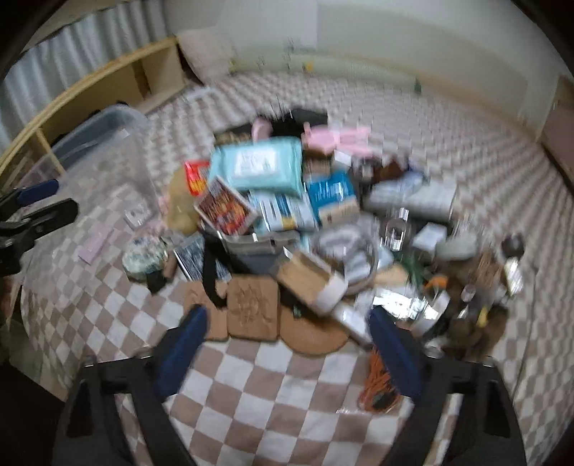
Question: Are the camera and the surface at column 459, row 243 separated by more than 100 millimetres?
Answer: Yes.

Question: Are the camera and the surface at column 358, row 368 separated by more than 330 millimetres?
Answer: No.

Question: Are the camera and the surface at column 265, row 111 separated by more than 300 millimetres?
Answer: Yes.

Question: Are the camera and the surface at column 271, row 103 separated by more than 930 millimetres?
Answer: No.

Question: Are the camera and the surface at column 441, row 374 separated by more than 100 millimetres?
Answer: No.

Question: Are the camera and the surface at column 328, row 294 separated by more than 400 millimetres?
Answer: No.

